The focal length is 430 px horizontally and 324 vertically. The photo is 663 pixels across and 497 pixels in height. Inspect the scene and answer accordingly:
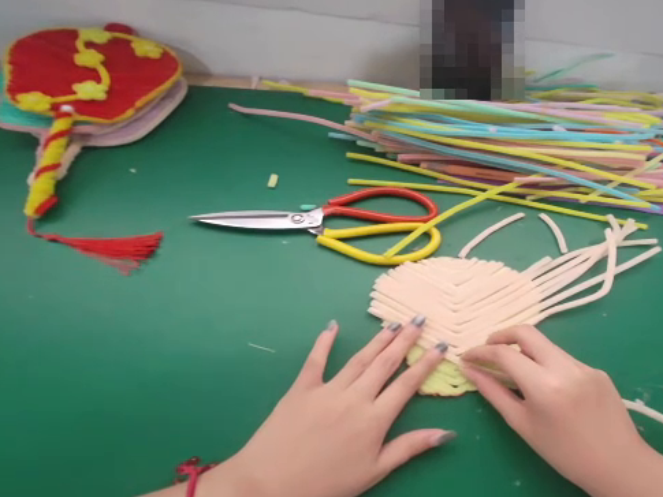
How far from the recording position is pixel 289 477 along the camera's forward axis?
9.80 inches

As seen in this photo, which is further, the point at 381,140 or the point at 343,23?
the point at 343,23

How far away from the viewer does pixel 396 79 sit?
49.2 centimetres

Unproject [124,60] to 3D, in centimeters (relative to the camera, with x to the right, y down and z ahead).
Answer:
(-18.8, -23.6, 45.1)

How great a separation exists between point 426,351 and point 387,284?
0.073 m

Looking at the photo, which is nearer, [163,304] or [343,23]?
[163,304]

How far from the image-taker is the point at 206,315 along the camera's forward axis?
350 millimetres

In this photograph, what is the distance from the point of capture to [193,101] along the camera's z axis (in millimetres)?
491

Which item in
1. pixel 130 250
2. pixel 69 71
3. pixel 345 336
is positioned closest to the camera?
pixel 345 336

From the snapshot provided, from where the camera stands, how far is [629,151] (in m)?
0.361

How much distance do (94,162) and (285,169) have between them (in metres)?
0.172

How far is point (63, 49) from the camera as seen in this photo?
0.452 meters

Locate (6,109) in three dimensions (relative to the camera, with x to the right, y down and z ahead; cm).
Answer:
(-27.6, -16.4, 44.8)

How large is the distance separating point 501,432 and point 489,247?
0.184 meters

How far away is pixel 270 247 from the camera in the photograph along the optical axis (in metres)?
0.380

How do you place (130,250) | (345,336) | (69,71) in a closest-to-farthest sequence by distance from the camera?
1. (345,336)
2. (130,250)
3. (69,71)

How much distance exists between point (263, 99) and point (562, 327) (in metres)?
0.429

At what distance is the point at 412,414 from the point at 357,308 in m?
0.104

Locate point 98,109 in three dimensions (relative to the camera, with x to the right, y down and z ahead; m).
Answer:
(-0.201, -0.166, 0.437)

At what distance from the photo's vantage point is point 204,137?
46.0cm

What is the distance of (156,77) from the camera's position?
45.0 centimetres

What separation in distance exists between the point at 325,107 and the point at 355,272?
0.827ft
